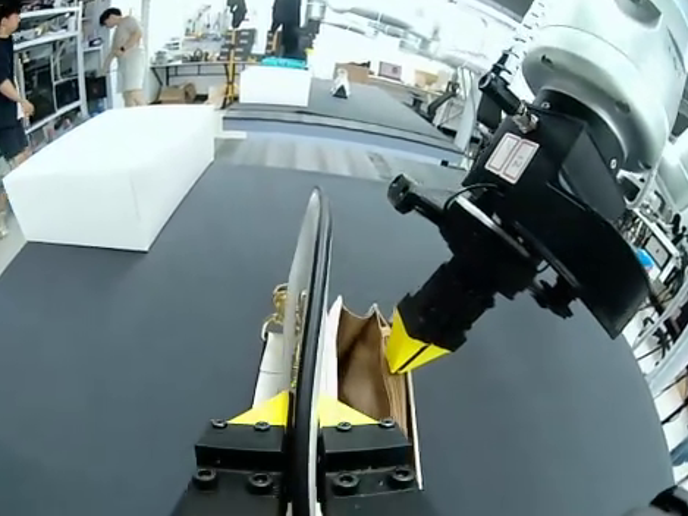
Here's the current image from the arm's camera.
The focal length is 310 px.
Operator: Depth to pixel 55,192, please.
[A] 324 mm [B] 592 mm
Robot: [A] 324 mm
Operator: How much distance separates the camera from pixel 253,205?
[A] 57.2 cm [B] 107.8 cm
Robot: [A] 57.2 cm
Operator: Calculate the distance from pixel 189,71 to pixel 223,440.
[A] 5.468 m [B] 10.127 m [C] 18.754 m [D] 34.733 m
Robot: [A] 5.468 m
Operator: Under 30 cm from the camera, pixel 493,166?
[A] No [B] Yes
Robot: [B] Yes
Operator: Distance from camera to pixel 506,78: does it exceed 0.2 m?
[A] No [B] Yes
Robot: [A] No
